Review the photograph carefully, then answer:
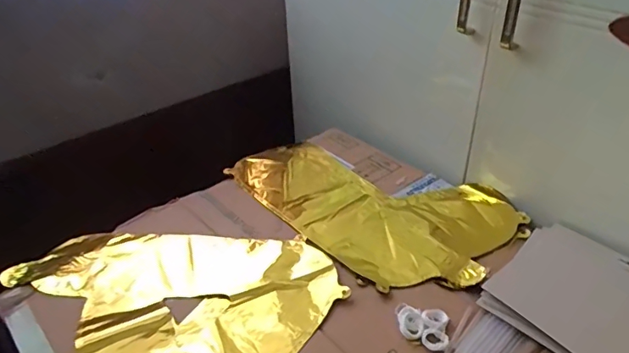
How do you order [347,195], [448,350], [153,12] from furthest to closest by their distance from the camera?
[153,12]
[347,195]
[448,350]

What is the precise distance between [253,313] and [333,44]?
0.801m

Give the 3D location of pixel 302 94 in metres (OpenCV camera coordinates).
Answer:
(-0.029, -0.196, 1.155)

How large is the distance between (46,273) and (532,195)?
65.8 centimetres

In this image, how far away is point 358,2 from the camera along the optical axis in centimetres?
117.3

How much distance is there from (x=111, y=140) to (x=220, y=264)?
537mm

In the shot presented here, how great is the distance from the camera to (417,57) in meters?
1.359

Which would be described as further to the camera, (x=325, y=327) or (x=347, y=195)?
(x=347, y=195)

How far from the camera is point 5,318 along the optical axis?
0.583 meters

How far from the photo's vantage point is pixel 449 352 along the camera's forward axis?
0.496m

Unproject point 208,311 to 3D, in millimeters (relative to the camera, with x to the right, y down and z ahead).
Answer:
(-119, 152, 546)

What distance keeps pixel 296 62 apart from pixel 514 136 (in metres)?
0.592

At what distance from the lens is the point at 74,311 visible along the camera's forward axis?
22.18 inches

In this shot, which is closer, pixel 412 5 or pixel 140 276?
pixel 140 276

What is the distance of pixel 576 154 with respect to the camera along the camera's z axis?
23.60 inches

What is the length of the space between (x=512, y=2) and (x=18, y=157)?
35.82 inches

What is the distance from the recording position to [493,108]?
66.0 centimetres

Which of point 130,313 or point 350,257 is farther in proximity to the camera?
point 350,257

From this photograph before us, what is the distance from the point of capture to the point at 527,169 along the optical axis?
0.658 m

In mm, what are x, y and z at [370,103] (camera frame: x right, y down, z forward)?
(154, -202, 1339)

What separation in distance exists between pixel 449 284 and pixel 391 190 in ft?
0.644

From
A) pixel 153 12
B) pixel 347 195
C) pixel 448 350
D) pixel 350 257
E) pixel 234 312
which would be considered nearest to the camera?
pixel 448 350

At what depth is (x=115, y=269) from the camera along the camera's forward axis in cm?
61.3
